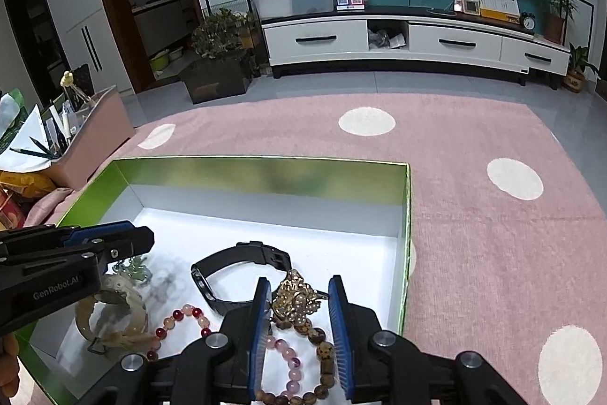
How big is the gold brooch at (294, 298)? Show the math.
Actual span ≈ 2.2 cm
Edges: (277, 320), (308, 283)
Apparent span = √((308 - 277)² + (320 - 283)²) = 48 px
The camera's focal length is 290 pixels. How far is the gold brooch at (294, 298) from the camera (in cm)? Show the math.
Distance = focal length × actual span / apparent span = 290 × 2.2 / 48 = 13.3 cm
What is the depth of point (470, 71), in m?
1.397
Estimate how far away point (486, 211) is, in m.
0.222
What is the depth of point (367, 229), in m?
0.219
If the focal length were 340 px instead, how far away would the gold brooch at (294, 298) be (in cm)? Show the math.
Distance = focal length × actual span / apparent span = 340 × 2.2 / 48 = 15.6 cm
